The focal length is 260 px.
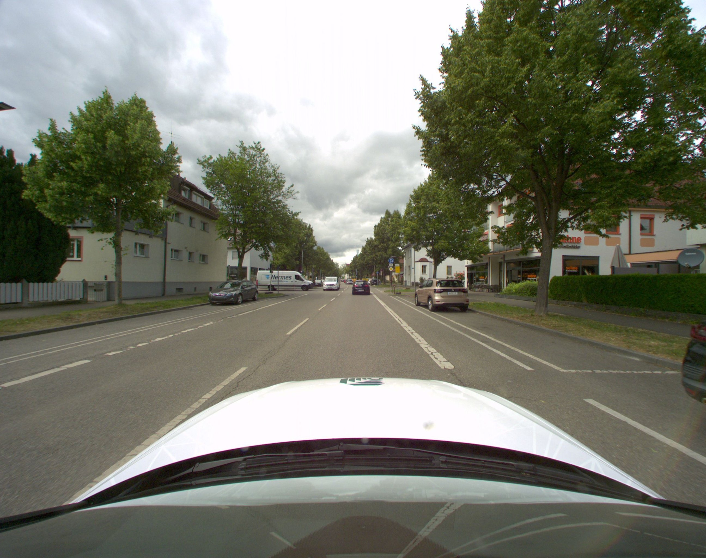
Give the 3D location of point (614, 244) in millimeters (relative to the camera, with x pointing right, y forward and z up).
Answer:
(19577, 20191, 2486)

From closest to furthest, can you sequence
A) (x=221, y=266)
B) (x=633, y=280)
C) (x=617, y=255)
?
1. (x=633, y=280)
2. (x=617, y=255)
3. (x=221, y=266)

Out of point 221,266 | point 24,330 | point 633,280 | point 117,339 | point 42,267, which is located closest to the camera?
point 117,339

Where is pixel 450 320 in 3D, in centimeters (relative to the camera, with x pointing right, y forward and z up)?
(341, 968, -154)

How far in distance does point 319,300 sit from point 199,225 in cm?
1349

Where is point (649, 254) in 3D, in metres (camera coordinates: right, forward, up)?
(20.42, 18.50, 1.60)

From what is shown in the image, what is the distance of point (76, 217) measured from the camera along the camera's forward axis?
1033 centimetres

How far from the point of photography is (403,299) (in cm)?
1895

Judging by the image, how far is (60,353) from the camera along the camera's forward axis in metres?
5.47

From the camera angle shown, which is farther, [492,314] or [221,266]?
[221,266]

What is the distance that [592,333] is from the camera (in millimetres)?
6796

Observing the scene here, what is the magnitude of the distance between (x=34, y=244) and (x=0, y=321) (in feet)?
17.1

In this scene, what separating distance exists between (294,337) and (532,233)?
11533mm

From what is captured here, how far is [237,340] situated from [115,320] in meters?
7.10

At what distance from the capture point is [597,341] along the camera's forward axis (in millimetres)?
5934

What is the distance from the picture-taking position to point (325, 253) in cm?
7232

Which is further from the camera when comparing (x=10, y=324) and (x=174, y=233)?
(x=174, y=233)

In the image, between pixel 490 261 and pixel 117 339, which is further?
pixel 490 261

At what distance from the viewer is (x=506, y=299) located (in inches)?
660

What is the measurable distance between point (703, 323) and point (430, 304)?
10069 mm

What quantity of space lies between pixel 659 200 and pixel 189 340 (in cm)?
1318

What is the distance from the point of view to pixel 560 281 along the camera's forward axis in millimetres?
13410

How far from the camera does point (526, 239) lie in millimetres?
12348
